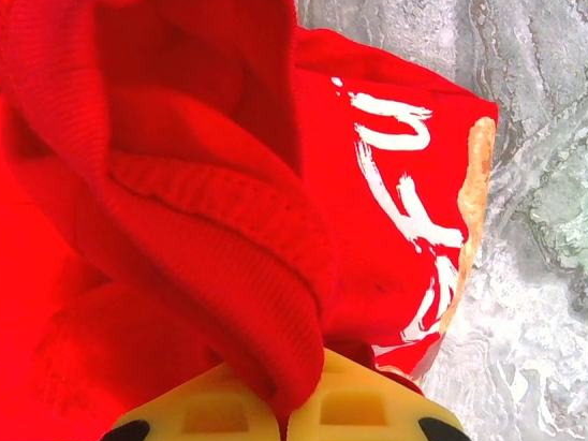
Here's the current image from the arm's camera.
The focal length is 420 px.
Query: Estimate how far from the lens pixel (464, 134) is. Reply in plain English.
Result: Approximately 24.7 cm.
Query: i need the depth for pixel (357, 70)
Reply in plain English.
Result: The depth is 22.0 cm.
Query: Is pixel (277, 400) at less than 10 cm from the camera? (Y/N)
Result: Y
